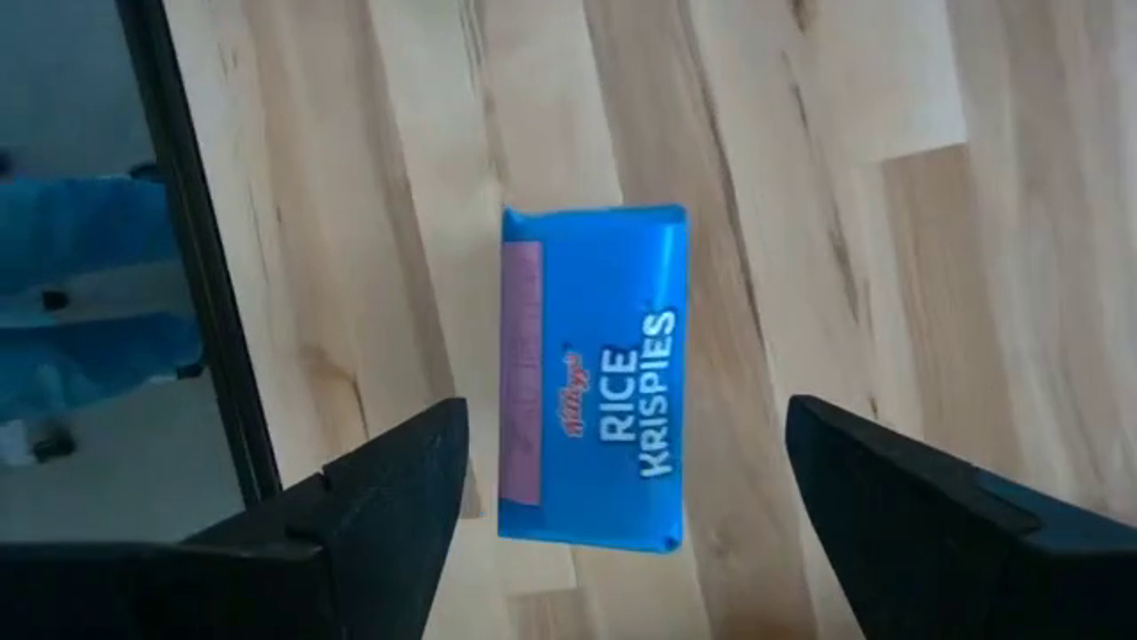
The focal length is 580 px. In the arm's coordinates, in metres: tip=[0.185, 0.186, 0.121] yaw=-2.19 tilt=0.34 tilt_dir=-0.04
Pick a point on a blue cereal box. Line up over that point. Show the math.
Blue cereal box: at (592, 372)
Spot straight below the gripper: (638, 411)
Gap right in the image ≈ -0.009 m
Gap up in the image ≈ 0.008 m
Image right, in the arm's axes = (cos(yaw), sin(yaw)) = (cos(-2.19), sin(-2.19)) = (-0.580, -0.814)
Image up, in the arm's axes = (-sin(yaw), cos(yaw)) = (0.814, -0.580)
Move = gap right × image right + gap up × image up = -0.009 × (-0.580, -0.814) + 0.008 × (0.814, -0.580) = (0.012, 0.003) m
Goal = tip + move = (0.185, 0.186) + (0.012, 0.003) = (0.197, 0.189) m
Length of the move = √(0.012² + 0.003²) = 0.012 m
Lined up before the move (within 0.02 m)? 0.012 < 0.02, so yes
